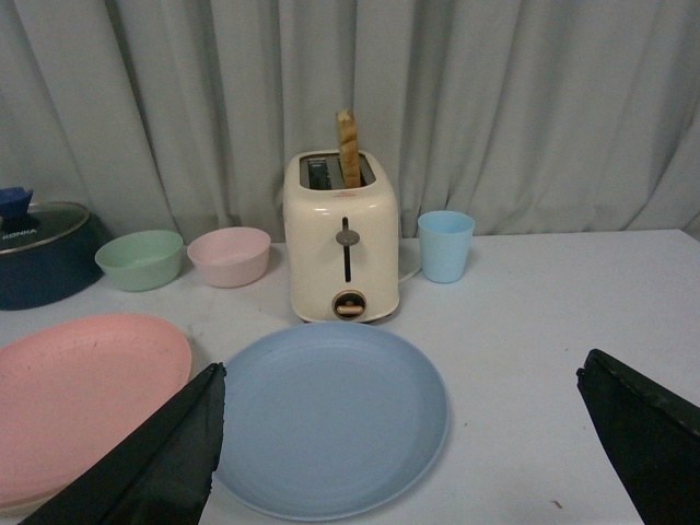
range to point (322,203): 45.8 cm.
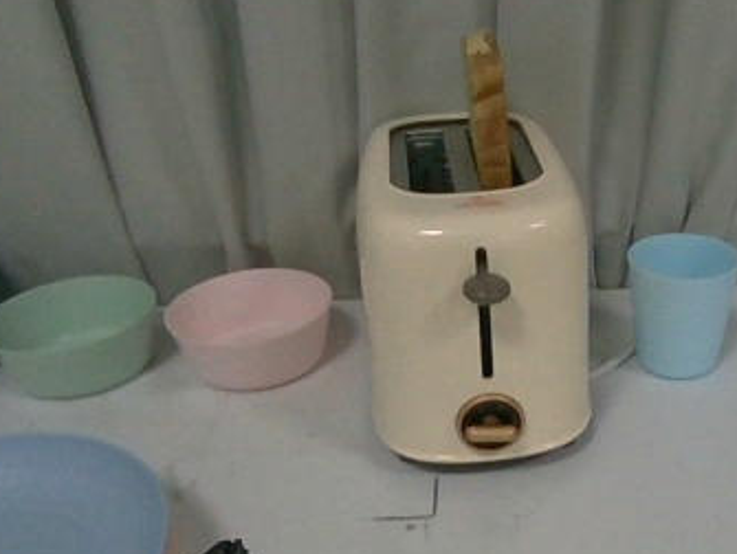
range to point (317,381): 63.9 cm.
